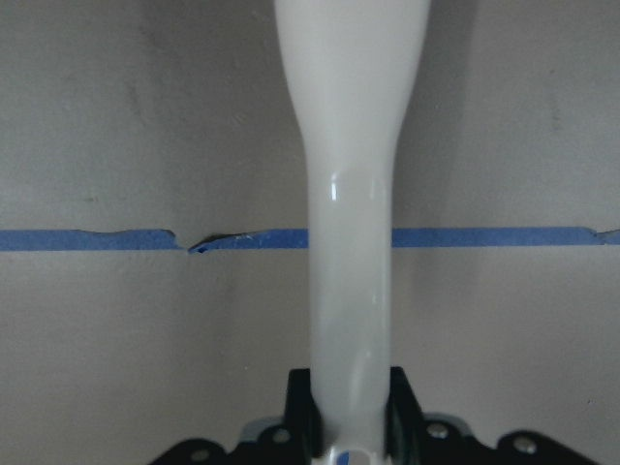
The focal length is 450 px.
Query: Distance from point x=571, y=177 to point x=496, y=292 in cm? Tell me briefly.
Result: A string stretched from point x=496, y=292 to point x=571, y=177 would measure 6.3 centimetres.
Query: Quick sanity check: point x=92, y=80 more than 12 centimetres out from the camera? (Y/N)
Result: Y
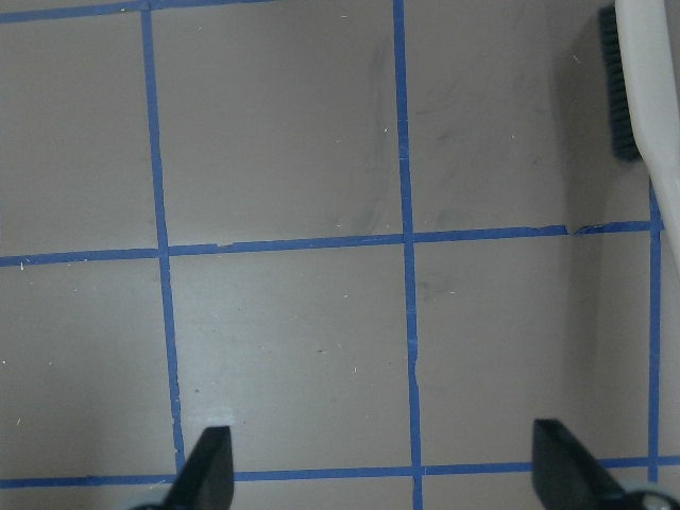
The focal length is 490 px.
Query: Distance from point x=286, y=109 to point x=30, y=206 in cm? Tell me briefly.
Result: A string stretched from point x=30, y=206 to point x=286, y=109 would measure 27.6 centimetres.
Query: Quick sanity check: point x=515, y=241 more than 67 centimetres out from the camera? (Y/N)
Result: N
